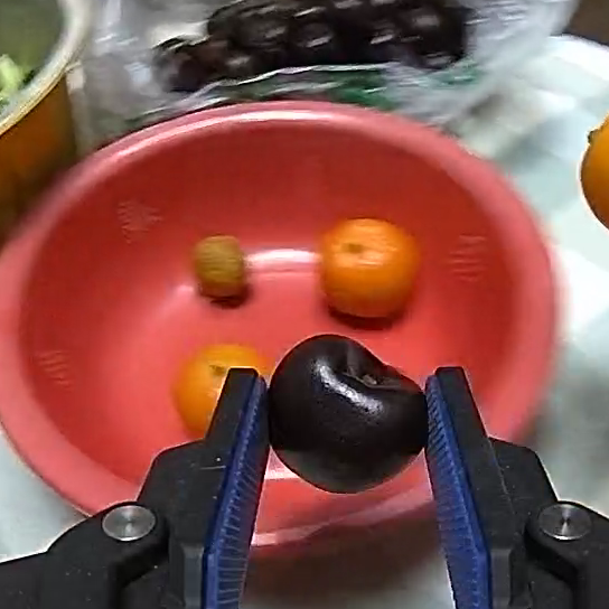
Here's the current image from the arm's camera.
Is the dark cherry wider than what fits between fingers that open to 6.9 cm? No
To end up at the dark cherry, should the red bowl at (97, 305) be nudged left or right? Right
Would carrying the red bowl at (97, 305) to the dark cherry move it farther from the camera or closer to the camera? Closer
